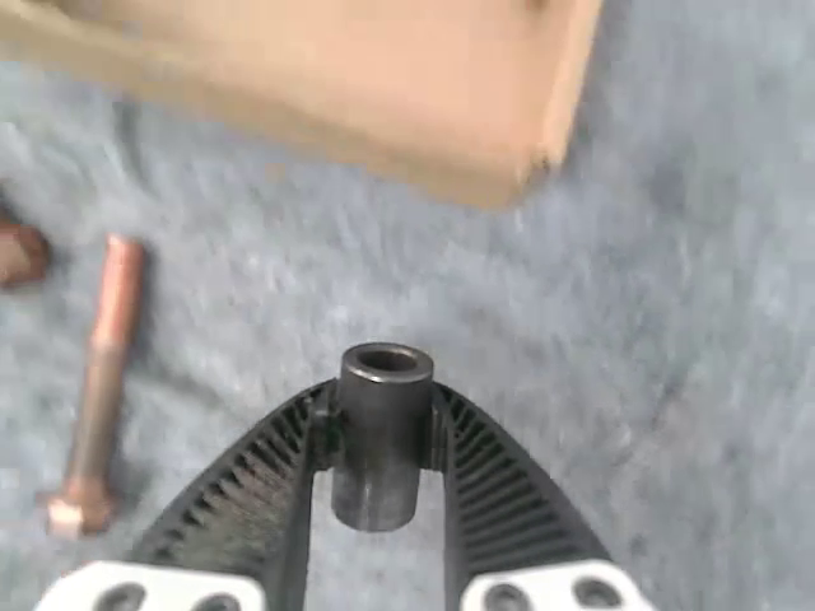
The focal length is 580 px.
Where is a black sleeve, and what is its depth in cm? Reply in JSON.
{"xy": [380, 439], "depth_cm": 11.4}
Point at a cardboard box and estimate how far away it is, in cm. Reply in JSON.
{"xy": [320, 89], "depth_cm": 17.4}
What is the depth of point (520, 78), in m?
0.174
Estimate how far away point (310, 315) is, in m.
0.163
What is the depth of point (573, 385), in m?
0.163
